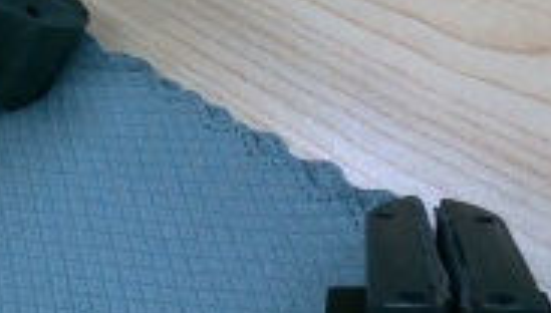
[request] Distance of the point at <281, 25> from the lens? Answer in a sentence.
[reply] The range from the camera to the point at <281, 25> is 15.1 centimeters.
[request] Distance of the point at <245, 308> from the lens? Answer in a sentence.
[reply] The range from the camera to the point at <245, 308> is 9.7 centimeters.
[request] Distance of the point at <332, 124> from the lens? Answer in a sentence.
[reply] The range from the camera to the point at <332, 124> is 13.3 centimeters.
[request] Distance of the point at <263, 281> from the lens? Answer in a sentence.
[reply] The range from the camera to the point at <263, 281> is 9.9 centimeters.
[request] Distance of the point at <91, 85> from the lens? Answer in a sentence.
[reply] The range from the camera to the point at <91, 85> is 13.5 centimeters.
